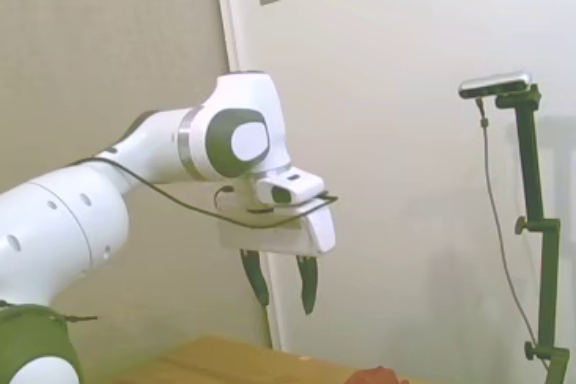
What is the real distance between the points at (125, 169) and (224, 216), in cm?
20.5
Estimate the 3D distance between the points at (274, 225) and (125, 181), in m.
0.219
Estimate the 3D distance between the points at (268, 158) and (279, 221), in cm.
9.3
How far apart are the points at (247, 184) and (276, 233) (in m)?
0.084
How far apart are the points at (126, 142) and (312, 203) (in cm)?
25.2
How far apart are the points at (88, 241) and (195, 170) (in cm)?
22.1
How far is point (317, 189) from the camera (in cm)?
83.7
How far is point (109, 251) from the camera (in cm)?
61.2
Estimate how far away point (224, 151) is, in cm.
74.2
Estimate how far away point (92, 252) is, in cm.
58.9
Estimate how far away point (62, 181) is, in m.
0.580
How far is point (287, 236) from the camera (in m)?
0.871
